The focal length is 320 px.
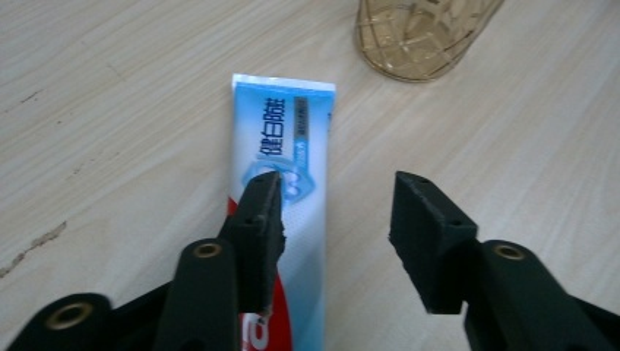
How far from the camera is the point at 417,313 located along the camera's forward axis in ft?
0.483

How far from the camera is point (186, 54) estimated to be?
0.197m

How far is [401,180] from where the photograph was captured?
99mm

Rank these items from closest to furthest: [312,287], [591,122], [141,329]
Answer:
[141,329]
[312,287]
[591,122]

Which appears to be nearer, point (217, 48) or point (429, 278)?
point (429, 278)

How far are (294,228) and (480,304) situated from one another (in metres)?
0.080

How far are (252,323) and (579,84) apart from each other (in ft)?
0.809

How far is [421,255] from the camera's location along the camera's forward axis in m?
0.083

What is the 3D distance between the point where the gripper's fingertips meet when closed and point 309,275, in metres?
0.041

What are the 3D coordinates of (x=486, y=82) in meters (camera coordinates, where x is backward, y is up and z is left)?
(-0.203, 0.060, -0.113)

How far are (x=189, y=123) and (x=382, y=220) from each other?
118 millimetres

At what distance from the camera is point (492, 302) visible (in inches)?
2.41

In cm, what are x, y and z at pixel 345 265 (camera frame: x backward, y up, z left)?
(-15.4, -4.3, -1.7)

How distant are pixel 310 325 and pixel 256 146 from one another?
3.22 inches

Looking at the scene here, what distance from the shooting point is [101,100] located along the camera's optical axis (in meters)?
0.181

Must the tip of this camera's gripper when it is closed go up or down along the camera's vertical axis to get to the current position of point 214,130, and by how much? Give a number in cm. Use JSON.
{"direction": "up", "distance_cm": 3.3}

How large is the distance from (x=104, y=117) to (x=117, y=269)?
0.086 metres

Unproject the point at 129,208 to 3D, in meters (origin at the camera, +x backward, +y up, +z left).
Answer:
(-0.158, -0.016, 0.090)

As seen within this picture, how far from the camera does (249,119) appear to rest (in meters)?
0.159

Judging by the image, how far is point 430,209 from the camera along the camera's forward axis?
8.0 centimetres

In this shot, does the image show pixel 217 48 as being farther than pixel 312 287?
Yes

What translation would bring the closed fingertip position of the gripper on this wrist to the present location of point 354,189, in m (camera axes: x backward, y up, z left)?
(-0.056, 0.000, -0.014)

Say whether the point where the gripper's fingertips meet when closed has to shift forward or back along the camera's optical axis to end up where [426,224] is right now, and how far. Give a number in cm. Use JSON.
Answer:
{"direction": "back", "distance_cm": 3.2}

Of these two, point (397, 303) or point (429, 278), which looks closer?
point (429, 278)

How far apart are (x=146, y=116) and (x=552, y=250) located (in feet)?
0.753

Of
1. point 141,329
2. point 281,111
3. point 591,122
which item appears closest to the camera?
point 141,329

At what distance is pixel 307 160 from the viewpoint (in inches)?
5.93
